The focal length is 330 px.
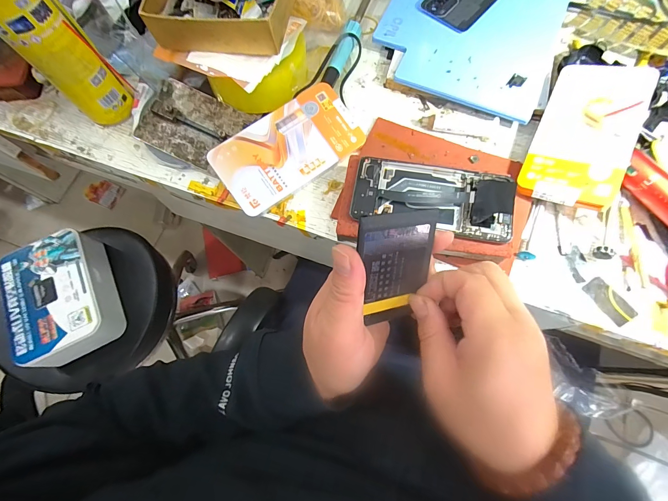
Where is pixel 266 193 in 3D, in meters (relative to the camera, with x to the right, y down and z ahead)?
(-0.077, -0.065, 0.373)

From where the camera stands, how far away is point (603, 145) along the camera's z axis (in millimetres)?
347

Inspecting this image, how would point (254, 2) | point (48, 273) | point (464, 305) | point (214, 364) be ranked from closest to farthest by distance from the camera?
point (464, 305)
point (214, 364)
point (254, 2)
point (48, 273)

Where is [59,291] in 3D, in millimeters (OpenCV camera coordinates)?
(-504, 75, 601)

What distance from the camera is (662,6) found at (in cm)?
44.9

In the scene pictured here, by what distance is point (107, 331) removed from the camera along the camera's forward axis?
61.9cm

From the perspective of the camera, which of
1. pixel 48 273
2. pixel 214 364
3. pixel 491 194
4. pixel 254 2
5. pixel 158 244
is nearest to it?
pixel 214 364

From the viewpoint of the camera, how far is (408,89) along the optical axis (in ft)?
1.413

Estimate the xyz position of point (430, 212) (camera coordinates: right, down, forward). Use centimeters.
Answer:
(6.8, -2.7, 23.1)

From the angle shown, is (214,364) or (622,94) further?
(622,94)

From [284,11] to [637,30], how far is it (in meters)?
0.473

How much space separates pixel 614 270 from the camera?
13.82 inches

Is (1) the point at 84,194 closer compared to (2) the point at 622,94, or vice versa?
(2) the point at 622,94

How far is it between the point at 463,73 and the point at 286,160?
24.7 centimetres

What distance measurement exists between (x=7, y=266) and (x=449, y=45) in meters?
0.838

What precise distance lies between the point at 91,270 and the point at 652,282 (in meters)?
0.849

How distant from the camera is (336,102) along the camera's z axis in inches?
15.47

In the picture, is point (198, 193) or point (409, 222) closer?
point (409, 222)

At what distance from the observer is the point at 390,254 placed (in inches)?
8.89

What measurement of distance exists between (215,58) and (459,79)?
11.53 inches

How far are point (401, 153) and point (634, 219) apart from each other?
272 mm

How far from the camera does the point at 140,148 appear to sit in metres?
0.424

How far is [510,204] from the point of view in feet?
1.066
